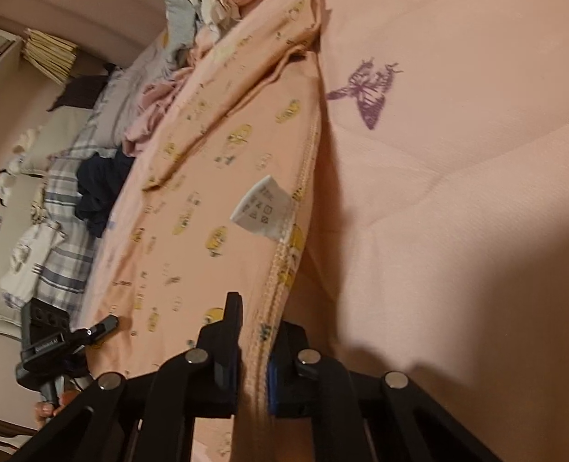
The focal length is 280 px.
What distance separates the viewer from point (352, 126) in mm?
143

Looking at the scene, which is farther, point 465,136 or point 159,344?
point 159,344

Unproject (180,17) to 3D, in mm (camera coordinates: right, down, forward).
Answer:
(-246, -547, 532)

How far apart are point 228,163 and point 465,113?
0.607 ft

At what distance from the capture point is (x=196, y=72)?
496 mm

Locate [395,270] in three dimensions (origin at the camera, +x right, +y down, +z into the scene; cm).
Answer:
(4.2, 1.5, 9.9)

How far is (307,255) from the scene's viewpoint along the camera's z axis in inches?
5.29

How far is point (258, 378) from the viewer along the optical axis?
0.246 feet

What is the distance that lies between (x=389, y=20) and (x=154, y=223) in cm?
33.3

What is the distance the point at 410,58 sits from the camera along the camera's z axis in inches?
4.98

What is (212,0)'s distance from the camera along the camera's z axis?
0.39 meters

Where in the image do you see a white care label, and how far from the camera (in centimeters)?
[264,208], 11.0 centimeters

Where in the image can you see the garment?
(206, 205)

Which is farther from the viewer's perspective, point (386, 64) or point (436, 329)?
point (386, 64)

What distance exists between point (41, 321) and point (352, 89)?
0.42 m

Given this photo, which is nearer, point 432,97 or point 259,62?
point 432,97

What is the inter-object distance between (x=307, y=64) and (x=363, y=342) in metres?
0.20

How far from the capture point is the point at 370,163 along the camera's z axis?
0.413 ft

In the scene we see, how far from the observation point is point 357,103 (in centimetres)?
14.8
